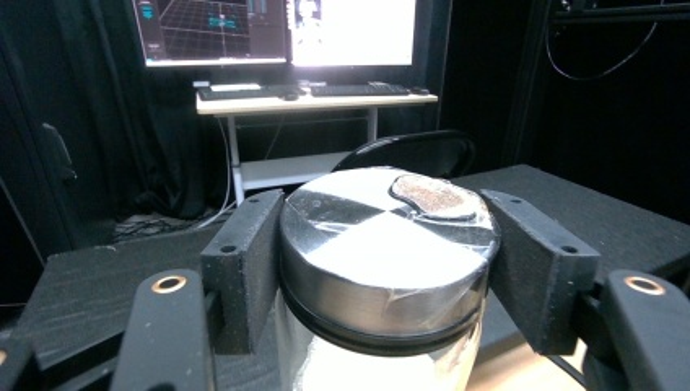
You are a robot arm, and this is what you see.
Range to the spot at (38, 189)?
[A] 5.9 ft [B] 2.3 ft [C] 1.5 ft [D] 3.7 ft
[D] 3.7 ft
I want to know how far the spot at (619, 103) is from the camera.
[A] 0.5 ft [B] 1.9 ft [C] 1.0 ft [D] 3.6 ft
[D] 3.6 ft
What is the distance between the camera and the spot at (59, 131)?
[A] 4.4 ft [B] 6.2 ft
[A] 4.4 ft
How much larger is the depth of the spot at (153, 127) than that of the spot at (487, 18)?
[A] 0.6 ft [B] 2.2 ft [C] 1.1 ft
[B] 2.2 ft
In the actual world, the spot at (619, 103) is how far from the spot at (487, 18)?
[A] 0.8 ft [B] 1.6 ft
[B] 1.6 ft
